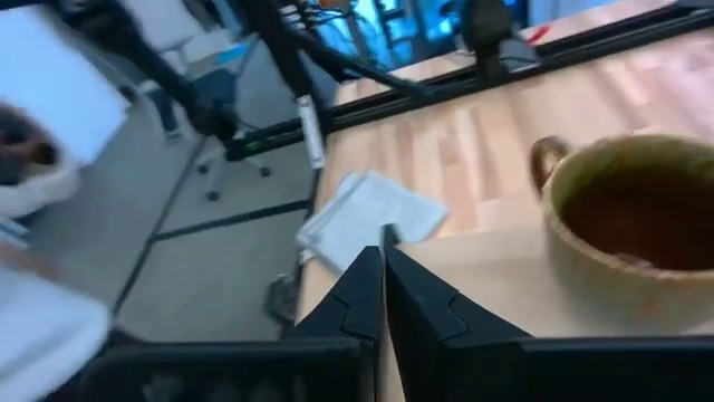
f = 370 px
Input: A helper must lay a rope straight from the camera to one object. Which requires the longest rope, the brown mug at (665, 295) or the handle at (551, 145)?
Output: the handle
Input: A puck slides from the handle horizontally toward the left border of the image. Will it go over the image's central vertical line?
Output: yes
Input: If you swept your gaze across the photo from one side edge to the other, which edge, right or left, should you start from to reach the brown mug as early as possible?
Output: right
Input: If a gradient fades the image to black at its top edge, which of the handle or the brown mug would be dimmed more?
Output: the handle
Input: Does a leftward nudge carry the handle toward the centre or away from the centre of the image?
Output: toward the centre
